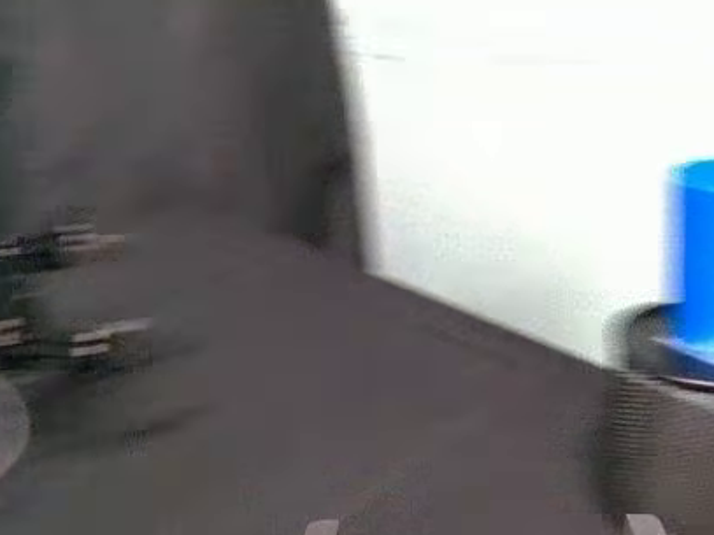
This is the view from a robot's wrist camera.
The spot at x=213, y=411 has a depth from the camera of 47.0 cm.
In camera coordinates, the spot at x=158, y=49 has a depth of 84.9 cm.
In the real scene, the spot at x=592, y=249 and the spot at x=639, y=100 are separated by 17.9 cm, point to point.
